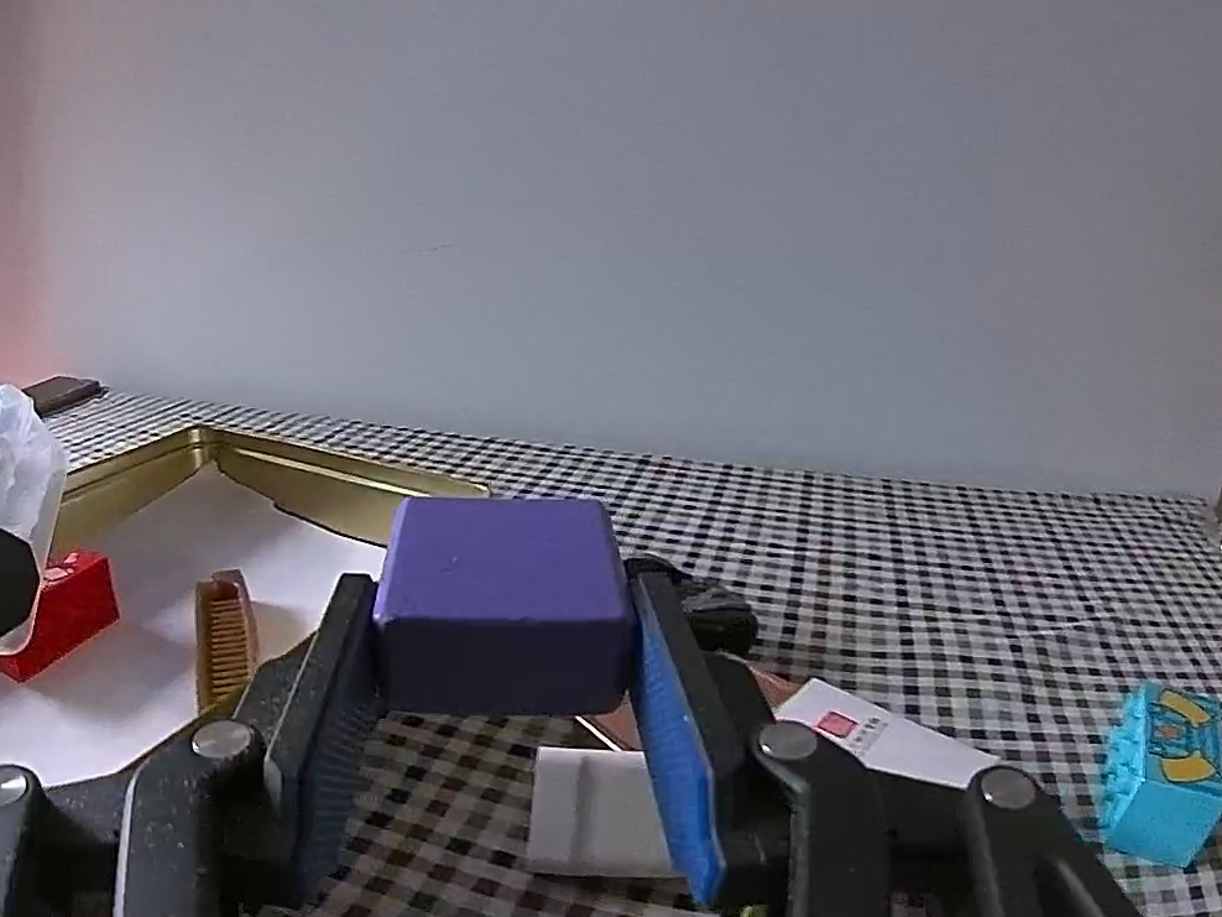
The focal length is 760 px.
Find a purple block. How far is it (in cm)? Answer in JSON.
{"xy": [505, 609], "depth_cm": 10.6}
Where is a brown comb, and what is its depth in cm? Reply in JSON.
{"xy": [224, 615], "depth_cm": 27.7}
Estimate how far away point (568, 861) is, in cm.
17.2
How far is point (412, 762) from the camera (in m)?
0.229
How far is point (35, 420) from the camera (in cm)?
13.4
